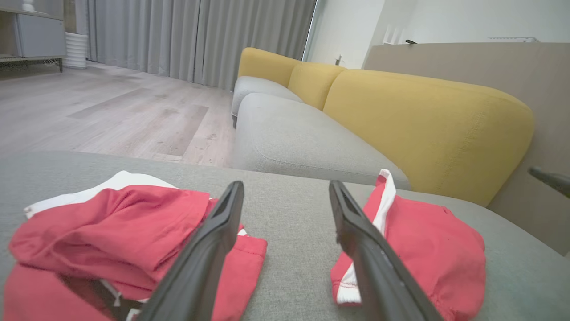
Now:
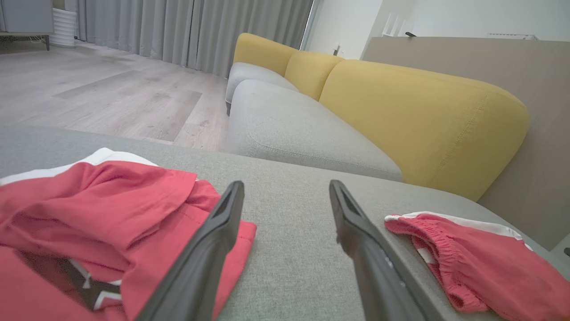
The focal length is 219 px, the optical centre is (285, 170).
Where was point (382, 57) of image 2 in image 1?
[384, 65]
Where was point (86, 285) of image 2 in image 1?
[116, 303]
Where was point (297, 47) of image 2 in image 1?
[300, 58]
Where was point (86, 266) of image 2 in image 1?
[117, 286]
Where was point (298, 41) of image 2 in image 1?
[300, 52]
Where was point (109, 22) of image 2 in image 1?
[119, 42]
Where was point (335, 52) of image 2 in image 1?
[336, 62]
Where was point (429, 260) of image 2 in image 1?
hidden
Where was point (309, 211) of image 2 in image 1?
[317, 224]
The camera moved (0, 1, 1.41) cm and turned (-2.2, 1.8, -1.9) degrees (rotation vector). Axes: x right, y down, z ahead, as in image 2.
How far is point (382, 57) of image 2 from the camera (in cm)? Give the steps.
In image 1: (384, 65)
Lens distortion: small
With the camera's turn undone = (384, 65) rotated by (2.2, -1.8, 1.9) degrees = (381, 59)
Shift in y = 59 - 57 = 2 px, too small to triangulate
Depth by eye ≈ 149.3 cm
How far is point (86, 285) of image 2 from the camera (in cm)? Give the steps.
In image 1: (116, 303)
Lens distortion: too large to triangulate
Depth by eye ≈ 12.0 cm
